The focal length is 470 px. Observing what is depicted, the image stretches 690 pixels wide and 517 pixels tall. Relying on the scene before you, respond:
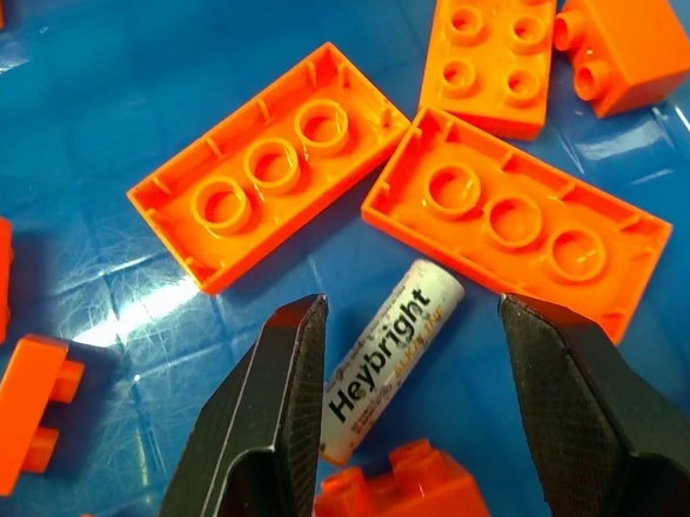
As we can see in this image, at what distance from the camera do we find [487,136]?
0.116m

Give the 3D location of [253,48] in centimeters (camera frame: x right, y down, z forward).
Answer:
(-2.7, -6.2, 13.6)

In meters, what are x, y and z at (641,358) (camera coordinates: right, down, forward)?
(0.072, 0.024, 0.112)

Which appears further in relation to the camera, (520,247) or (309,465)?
(520,247)

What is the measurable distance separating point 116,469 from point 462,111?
12.4cm

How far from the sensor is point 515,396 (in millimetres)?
110

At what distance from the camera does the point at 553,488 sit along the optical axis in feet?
0.255

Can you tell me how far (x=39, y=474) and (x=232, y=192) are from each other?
0.269 feet

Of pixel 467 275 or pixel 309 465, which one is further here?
pixel 467 275

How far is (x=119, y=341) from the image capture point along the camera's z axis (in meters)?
0.117

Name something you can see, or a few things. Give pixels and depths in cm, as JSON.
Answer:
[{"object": "smaller orange brick", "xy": [401, 502], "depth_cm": 8.8}]

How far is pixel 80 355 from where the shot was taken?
116mm

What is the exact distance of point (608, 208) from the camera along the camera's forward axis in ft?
0.372

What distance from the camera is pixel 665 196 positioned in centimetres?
12.3

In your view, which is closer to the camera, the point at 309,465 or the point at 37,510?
the point at 309,465

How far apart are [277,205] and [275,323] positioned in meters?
0.041

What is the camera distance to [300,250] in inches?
4.75
